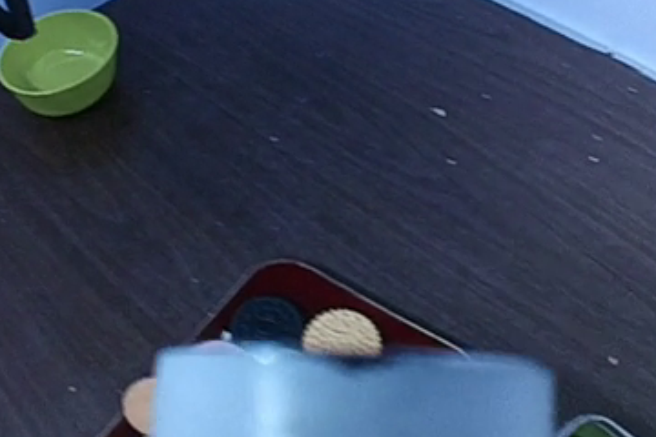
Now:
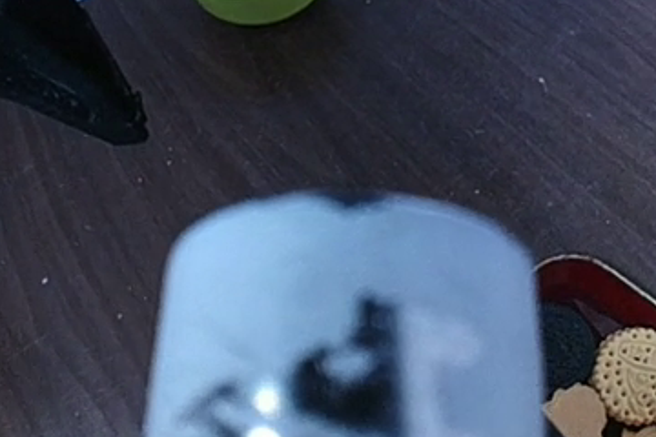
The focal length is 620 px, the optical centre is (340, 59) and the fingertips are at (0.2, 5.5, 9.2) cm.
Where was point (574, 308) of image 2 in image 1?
[286, 298]
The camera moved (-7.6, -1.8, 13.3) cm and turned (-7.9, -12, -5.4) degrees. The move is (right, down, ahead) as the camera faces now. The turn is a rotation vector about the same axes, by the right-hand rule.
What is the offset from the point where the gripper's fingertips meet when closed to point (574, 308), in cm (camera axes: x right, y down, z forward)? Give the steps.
Same point in image 1: (286, 298)
Lens distortion: too large to triangulate
Estimated depth ≈ 26.9 cm
Right of the camera ≈ 11.4 cm
Down from the camera ≈ 12.1 cm
Offset = (right, down, depth) − fingertips = (11.4, 12.1, 26.9) − (0.2, 5.5, 9.2) = (11.2, 6.6, 17.7) cm
Between the fingers? no
